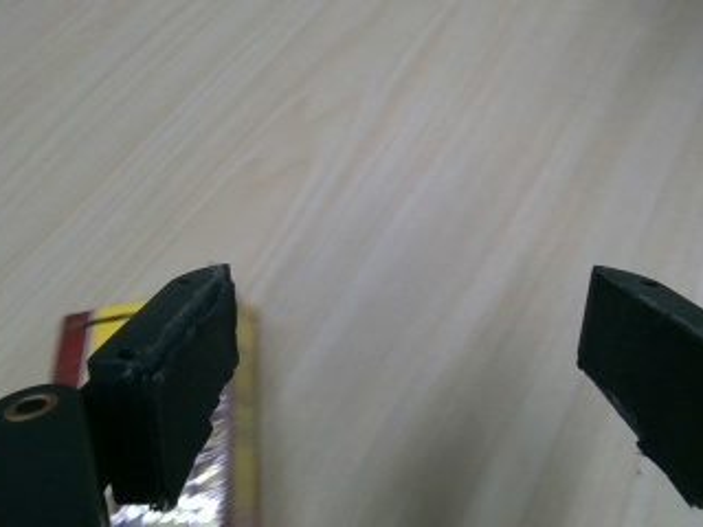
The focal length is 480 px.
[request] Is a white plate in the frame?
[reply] no
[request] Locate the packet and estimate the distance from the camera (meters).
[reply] [231, 438], 0.153 meters
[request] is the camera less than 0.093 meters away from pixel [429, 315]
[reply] no
